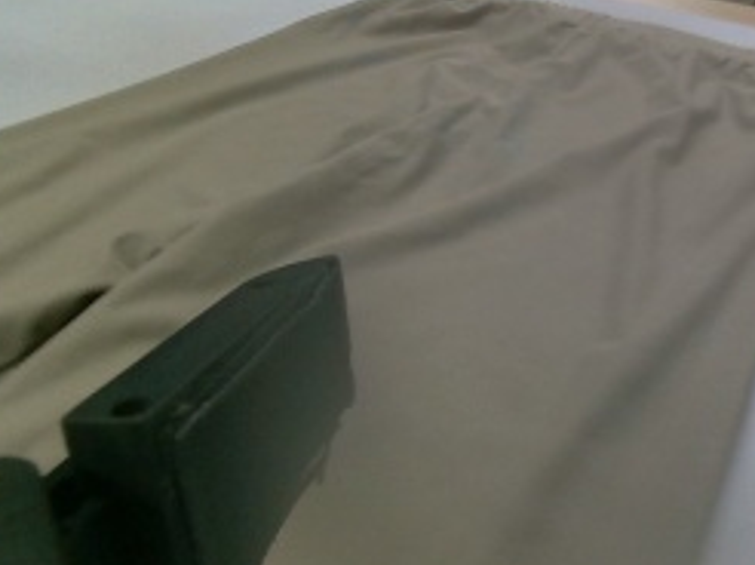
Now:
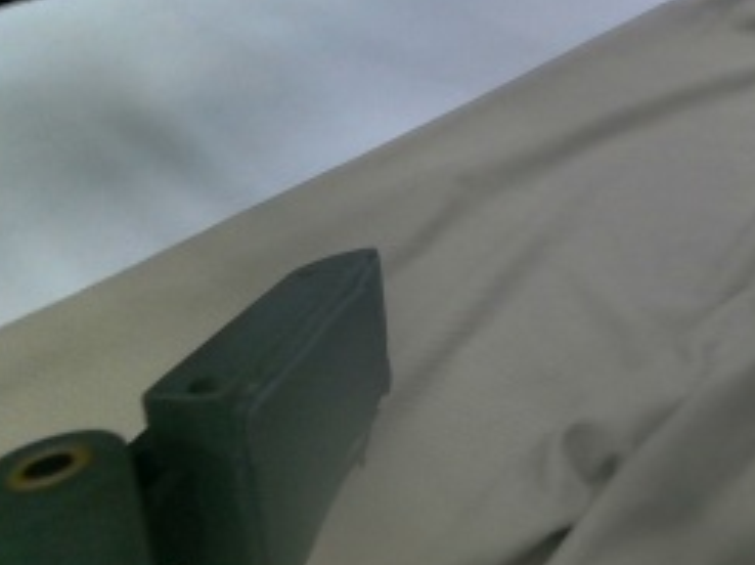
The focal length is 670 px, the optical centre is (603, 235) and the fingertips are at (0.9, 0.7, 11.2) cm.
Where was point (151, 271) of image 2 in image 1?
out of view
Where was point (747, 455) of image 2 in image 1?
[272, 247]
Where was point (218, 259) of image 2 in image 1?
out of view
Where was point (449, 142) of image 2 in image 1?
[87, 116]
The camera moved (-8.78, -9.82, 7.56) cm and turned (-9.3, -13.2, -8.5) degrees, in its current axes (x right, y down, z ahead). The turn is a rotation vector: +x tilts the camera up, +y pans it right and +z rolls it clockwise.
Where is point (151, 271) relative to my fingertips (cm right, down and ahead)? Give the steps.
In image 1: out of view, so can't triangulate
Depth by eye ≈ 21.3 cm
Right of the camera = (x − centre x) × depth / focal length = (151 − 603) × 21.3 / 670 = -14.4 cm
Down from the camera = (y − centre y) × depth / focal length = (271 − 235) × 21.3 / 670 = 1.1 cm
From the fingertips = (right, down, depth) − fingertips = (-14.4, 1.1, 21.3) − (0.9, 0.7, 11.2) = (-15.3, 0.4, 10.1) cm
Between the fingers? no
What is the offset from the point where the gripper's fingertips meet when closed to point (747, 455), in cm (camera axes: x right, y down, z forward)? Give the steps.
In image 1: (272, 247)
Lens distortion: small
Without the rotation = (272, 247) rotated by (9.3, 13.2, 8.5) degrees = (453, 106)
Parallax in y = 106 − 455 = -349 px
Pixels from centre = 106 − 235 = -129 px
Depth = (focal length × move down − pixels from centre × move ahead) / parallax = (670 × (-9.82) − (-129) × 7.56) / (-349) = (-6579.4 − (-975.24)) / (-349) = -5604.16 / (-349) = 16.1 cm
Right of the camera = (x − centre x) × depth / focal length = (747 − 603) × 16.1 / 670 = 3.5 cm
Down from the camera = (y − centre y) × depth / focal length = (455 − 235) × 16.1 / 670 = 5.3 cm
From the fingertips = (right, down, depth) − fingertips = (3.5, 5.3, 16.1) − (0.9, 0.7, 11.2) = (2.6, 4.6, 4.9) cm
Between the fingers? no
